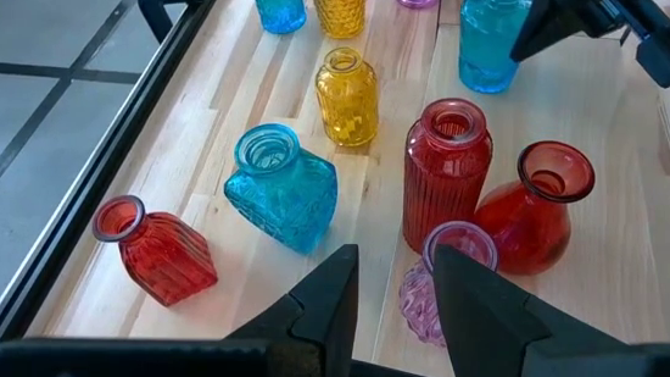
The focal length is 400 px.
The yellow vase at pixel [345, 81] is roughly 5.9 cm across.
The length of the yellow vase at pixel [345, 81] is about 9.9 cm.
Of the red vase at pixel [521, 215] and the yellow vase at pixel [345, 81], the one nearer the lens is the red vase.
